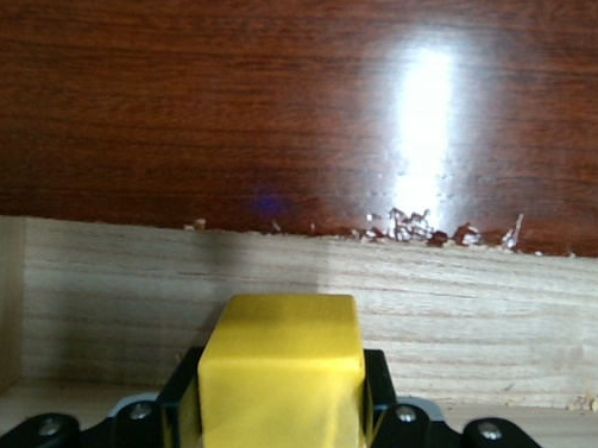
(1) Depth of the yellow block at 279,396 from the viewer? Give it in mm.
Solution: 135 mm
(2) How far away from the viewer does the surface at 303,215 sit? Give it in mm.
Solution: 127 mm
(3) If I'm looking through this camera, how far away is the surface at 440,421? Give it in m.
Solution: 0.126 m
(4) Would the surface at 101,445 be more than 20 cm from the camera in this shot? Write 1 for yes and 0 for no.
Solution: 0
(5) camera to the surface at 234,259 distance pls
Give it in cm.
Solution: 21.7 cm
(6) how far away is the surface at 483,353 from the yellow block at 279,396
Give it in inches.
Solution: 5.3 in
